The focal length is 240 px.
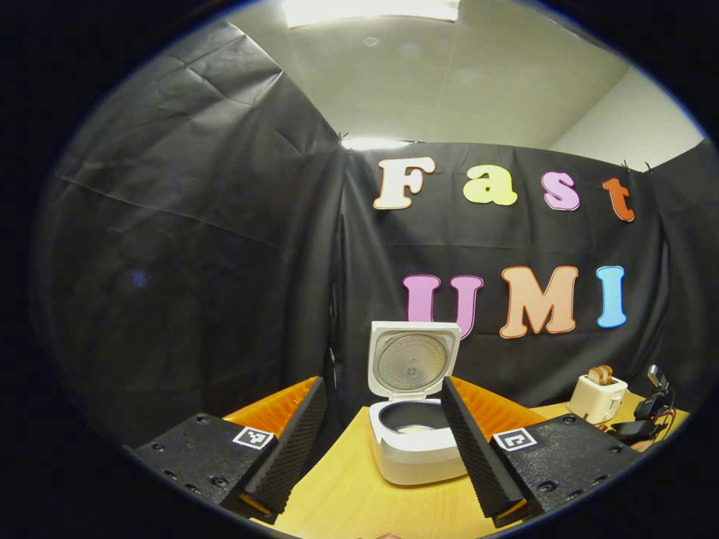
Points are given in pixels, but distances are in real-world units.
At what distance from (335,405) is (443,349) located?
635 millimetres

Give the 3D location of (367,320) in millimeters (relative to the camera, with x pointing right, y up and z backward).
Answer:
(28, -222, -908)

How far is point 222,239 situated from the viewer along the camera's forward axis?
44.9cm

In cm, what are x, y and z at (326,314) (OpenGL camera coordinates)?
(-12.7, -18.8, -87.5)

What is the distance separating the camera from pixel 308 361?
0.777 meters

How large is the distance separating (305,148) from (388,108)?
4.986 feet

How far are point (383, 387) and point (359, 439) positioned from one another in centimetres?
21.6

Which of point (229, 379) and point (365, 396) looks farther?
point (365, 396)

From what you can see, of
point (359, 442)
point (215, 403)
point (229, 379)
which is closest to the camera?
point (215, 403)

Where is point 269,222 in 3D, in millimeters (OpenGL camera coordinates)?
(-251, 145, -617)

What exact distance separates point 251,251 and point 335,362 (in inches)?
24.45

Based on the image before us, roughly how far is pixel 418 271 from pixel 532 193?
627 millimetres

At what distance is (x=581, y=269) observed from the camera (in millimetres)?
633

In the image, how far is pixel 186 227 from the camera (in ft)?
1.147

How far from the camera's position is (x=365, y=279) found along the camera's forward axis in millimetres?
947

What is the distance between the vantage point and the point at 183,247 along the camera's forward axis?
34.9cm

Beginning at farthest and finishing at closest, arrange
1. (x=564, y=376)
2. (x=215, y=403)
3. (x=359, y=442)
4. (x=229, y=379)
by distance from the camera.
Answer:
(x=564, y=376) → (x=359, y=442) → (x=229, y=379) → (x=215, y=403)

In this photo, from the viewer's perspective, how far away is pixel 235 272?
0.500 metres

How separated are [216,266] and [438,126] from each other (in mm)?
2278

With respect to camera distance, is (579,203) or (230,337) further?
(579,203)

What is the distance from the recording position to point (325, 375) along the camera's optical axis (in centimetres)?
85.8

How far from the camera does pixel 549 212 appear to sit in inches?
28.13

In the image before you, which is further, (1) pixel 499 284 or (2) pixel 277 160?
(1) pixel 499 284
